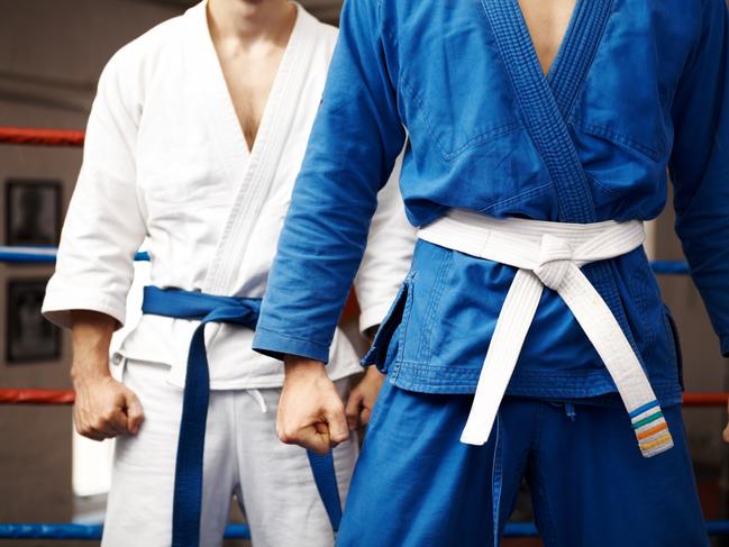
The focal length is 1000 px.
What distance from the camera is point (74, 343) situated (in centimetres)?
144

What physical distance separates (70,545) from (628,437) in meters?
6.15

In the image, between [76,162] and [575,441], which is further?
[76,162]

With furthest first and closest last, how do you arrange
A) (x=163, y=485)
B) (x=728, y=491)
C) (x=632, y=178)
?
1. (x=728, y=491)
2. (x=163, y=485)
3. (x=632, y=178)

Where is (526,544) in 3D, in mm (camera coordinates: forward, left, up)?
(5562, -901, -1509)

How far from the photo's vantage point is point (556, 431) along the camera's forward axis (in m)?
0.98

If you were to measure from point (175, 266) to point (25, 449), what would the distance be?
18.4 feet

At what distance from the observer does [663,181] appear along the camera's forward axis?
1026 millimetres

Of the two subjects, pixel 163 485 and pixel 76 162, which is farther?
pixel 76 162

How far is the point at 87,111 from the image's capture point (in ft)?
21.2

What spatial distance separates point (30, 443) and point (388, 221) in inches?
226

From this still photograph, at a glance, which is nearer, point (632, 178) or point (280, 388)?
point (632, 178)

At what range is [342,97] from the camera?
107cm

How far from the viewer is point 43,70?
6.07m

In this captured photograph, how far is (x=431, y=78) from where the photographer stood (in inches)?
38.9

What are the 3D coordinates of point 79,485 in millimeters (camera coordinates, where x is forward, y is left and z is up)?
(7426, 2123, -1579)

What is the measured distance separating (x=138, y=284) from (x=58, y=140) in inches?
14.2

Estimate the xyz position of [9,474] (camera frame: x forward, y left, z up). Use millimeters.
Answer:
(6500, 2312, -1309)

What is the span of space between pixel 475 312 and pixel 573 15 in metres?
0.31

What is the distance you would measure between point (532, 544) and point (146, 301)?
4575 millimetres

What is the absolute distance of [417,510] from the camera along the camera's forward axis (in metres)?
0.98

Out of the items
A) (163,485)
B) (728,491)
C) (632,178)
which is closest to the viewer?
(632,178)

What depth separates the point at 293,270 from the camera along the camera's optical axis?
3.47ft
